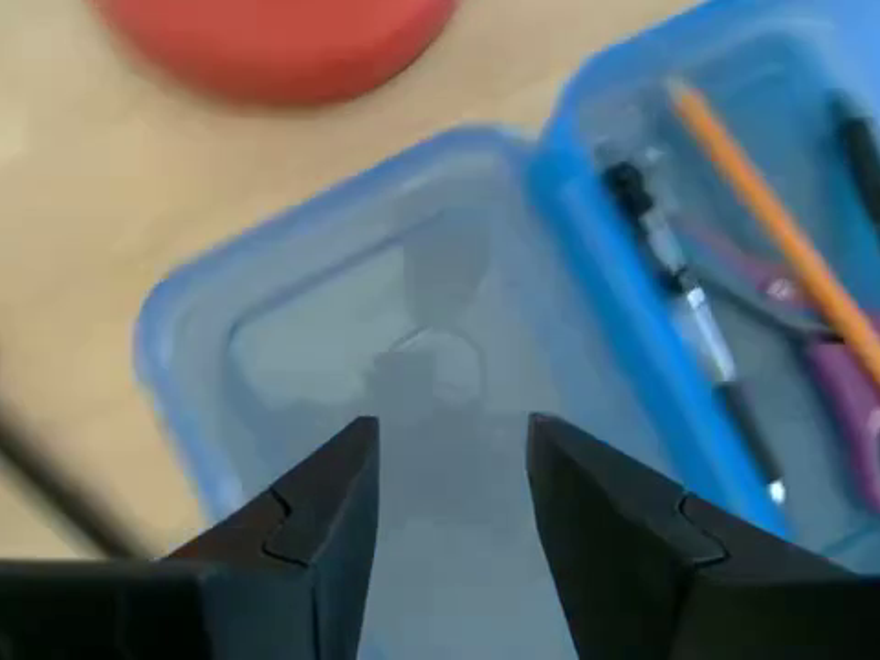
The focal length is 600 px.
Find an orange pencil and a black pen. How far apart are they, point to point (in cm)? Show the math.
Orange pencil: at (844, 314), depth ≈ 20.8 cm
Black pen: at (624, 180), depth ≈ 21.9 cm
Difference across the image ≈ 8.9 cm
Depth difference = 21.9 - 20.8 = 1.1 cm
Total distance = √(difference across the image² + depth difference²) = √(8.9² + 1.1²) = 9.0 cm
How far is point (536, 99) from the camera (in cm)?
22.6
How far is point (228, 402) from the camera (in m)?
0.209
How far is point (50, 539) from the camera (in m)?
0.202
